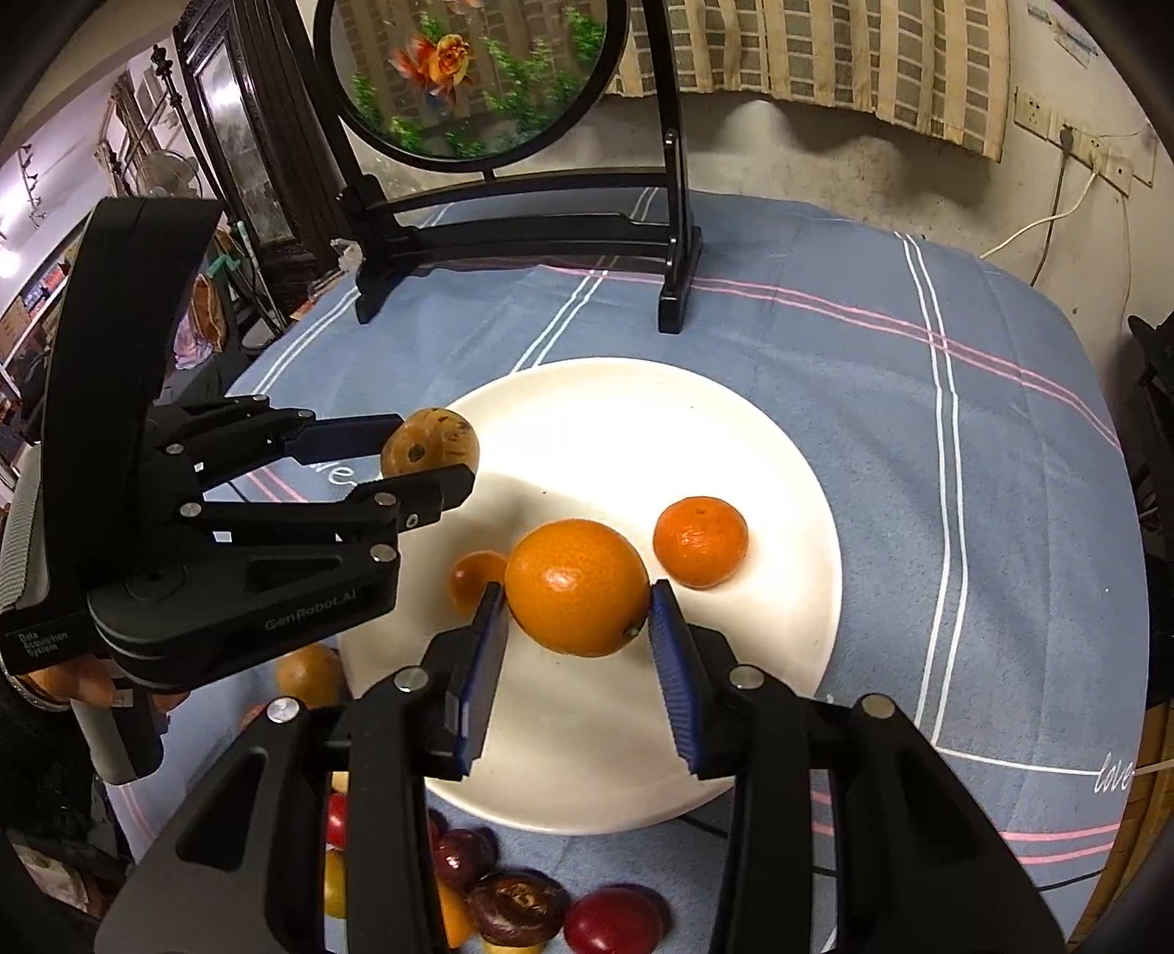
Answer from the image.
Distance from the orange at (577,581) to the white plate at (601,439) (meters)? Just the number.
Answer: 0.174
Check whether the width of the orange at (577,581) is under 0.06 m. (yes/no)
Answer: yes
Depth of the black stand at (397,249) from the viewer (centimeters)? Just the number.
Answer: 44.0
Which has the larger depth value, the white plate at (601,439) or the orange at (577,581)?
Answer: white plate
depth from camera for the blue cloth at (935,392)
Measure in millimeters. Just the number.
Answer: 234
